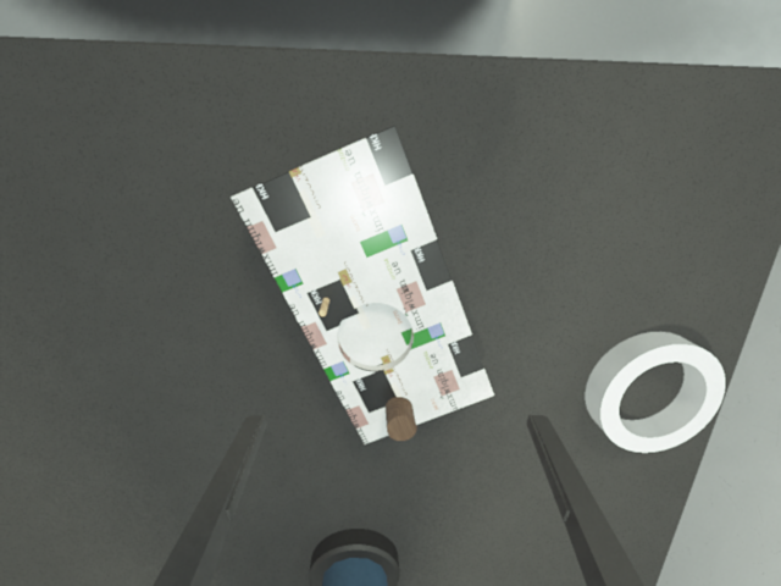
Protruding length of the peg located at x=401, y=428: 22 millimeters
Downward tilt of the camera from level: 70 degrees
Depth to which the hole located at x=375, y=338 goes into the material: 8 millimeters
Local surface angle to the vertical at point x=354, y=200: 90 degrees
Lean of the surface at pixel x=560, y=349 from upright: 90 degrees
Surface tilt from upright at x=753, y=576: 0 degrees
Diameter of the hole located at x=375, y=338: 53 millimeters
